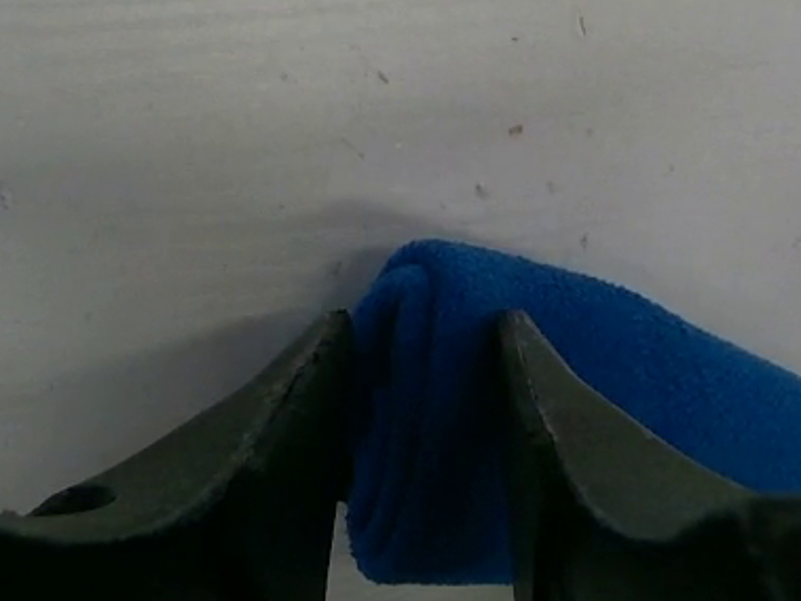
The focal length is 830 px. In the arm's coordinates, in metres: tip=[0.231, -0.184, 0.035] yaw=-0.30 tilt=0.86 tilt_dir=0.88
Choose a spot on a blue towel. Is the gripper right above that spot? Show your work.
Blue towel: pixel (425, 498)
Spot straight below the gripper: (415, 317)
Error right in the picture ≈ -0.002 m
Error up in the picture ≈ -0.031 m
Picture right, in the arm's axes = (cos(yaw), sin(yaw)) = (cos(-0.30), sin(-0.30)) = (0.955, -0.296)
Picture up, in the arm's axes = (-sin(yaw), cos(yaw)) = (0.296, 0.955)
Move = error right × picture right + error up × picture up = -0.002 × (0.955, -0.296) + (-0.031) × (0.296, 0.955) = (-0.011, -0.029) m
New position = tip + move = (0.231, -0.184) + (-0.011, -0.029) = (0.220, -0.213) m
Distance to move = √((-0.011)² + (-0.029)²) = 0.031 m
Lined up (within 0.02 m)? 0.031 ≥ 0.02, so no
